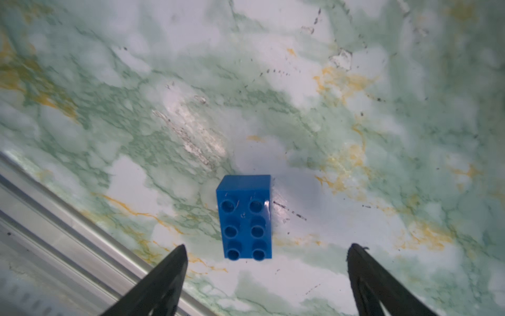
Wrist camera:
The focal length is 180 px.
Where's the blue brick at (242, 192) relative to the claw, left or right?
Left.
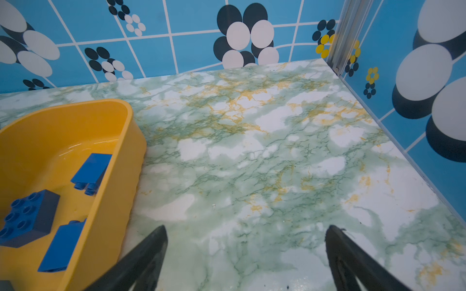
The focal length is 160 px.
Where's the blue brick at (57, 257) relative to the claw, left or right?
Left.
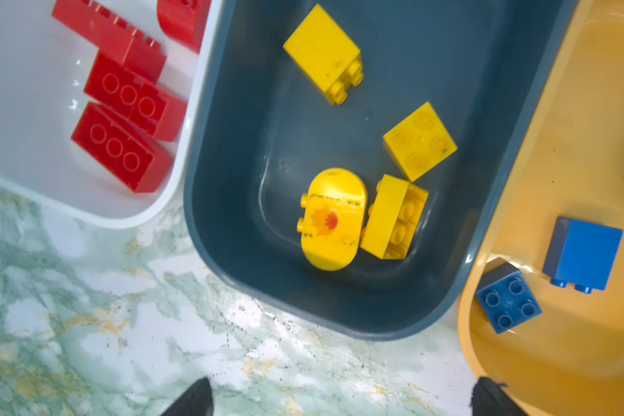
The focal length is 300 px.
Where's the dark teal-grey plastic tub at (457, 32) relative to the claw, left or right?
Right.
